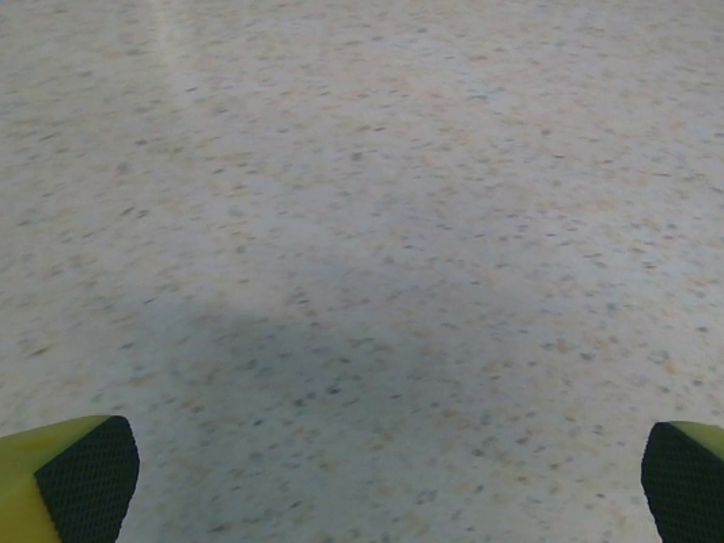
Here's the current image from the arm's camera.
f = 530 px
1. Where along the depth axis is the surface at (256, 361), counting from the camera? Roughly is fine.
8 in
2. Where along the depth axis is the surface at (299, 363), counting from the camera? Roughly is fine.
8 in
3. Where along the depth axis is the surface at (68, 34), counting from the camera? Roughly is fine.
11 in
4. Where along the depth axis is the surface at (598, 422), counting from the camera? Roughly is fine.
7 in
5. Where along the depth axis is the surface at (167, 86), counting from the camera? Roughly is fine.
10 in
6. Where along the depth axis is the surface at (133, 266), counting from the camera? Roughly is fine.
8 in
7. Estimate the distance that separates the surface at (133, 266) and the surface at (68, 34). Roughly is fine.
6 in
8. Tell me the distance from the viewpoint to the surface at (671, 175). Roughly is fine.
10 in
